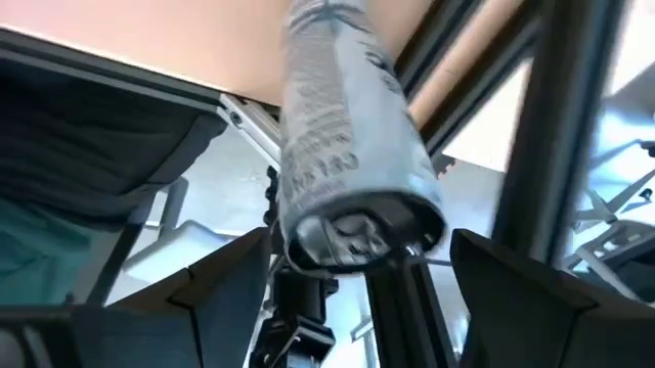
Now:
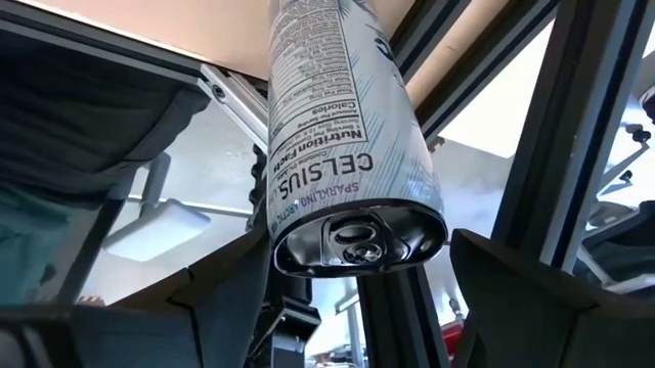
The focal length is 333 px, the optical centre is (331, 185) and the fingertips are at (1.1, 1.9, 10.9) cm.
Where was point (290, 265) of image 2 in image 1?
[304, 264]
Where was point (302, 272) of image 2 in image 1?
[316, 271]
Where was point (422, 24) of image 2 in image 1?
[420, 51]
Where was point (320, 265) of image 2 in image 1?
[334, 265]
